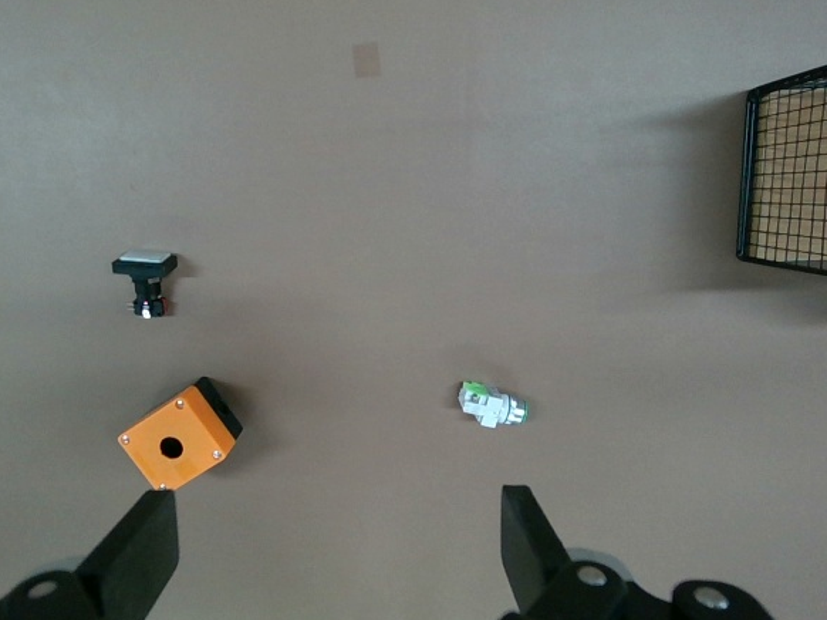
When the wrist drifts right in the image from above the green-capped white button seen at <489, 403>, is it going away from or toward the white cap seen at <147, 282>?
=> away from
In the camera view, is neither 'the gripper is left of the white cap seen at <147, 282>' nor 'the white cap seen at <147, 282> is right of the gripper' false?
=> no
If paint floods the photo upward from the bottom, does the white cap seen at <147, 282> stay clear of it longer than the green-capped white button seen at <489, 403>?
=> yes
